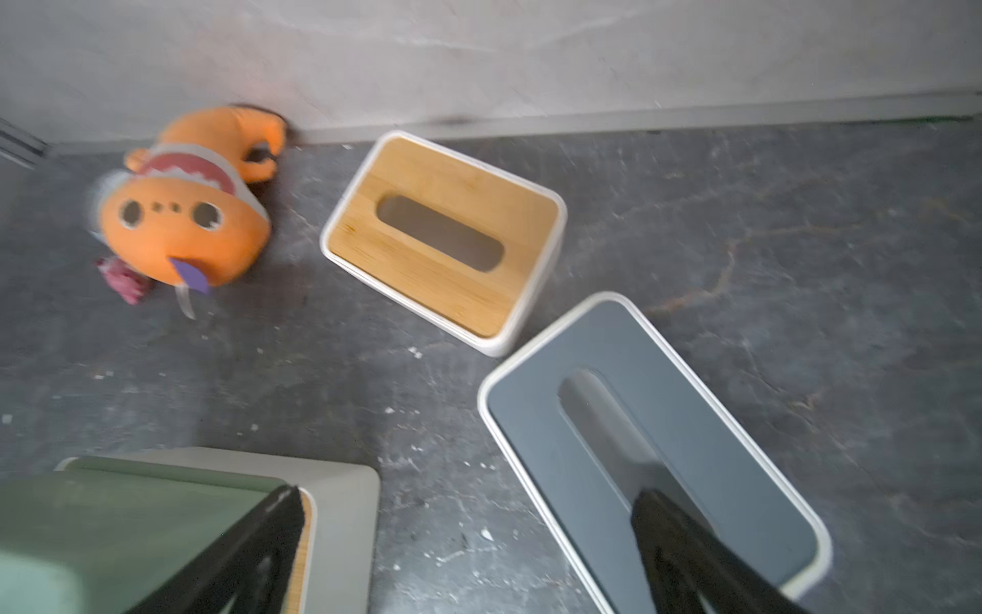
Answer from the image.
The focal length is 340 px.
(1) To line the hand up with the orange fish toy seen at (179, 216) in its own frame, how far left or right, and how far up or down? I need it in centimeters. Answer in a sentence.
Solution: To center the orange fish toy seen at (179, 216) on the tool axis, the gripper moves 25.2 cm to the left and 2.2 cm up.
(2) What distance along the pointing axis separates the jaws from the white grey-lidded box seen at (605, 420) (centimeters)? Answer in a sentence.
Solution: The fingertips would draw even with the white grey-lidded box seen at (605, 420) after a forward move of 10.4 cm.
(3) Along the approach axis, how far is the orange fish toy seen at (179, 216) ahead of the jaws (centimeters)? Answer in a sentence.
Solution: The fingertips would draw even with the orange fish toy seen at (179, 216) after a forward move of 22.9 cm.
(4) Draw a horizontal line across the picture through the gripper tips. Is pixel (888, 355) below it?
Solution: No.
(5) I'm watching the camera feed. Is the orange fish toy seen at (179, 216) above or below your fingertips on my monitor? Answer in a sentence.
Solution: The orange fish toy seen at (179, 216) appears above the fingertips in the image.
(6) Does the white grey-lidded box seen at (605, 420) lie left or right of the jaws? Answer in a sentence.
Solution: To line up with the white grey-lidded box seen at (605, 420), the gripper must shift right.
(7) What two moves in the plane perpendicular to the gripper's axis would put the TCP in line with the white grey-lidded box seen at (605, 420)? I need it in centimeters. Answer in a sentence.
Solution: The alignment correction needed for the white grey-lidded box seen at (605, 420) in gripper coordinates is 8.3 cm to the right and 7.0 cm down.
